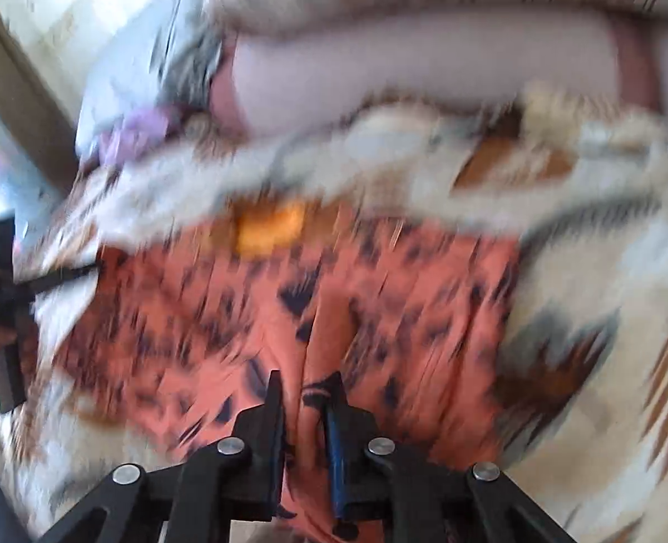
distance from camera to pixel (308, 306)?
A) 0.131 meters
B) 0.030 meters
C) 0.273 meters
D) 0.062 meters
C) 0.273 meters
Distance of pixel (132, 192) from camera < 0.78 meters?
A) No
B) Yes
B) Yes
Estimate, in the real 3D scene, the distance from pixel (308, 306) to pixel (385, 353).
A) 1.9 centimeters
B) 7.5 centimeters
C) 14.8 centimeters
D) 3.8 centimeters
B) 7.5 centimeters
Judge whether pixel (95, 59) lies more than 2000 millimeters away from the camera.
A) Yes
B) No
B) No
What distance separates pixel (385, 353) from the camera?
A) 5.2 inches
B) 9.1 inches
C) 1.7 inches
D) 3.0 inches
B) 9.1 inches
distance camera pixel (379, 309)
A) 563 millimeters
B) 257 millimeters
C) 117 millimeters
B) 257 millimeters
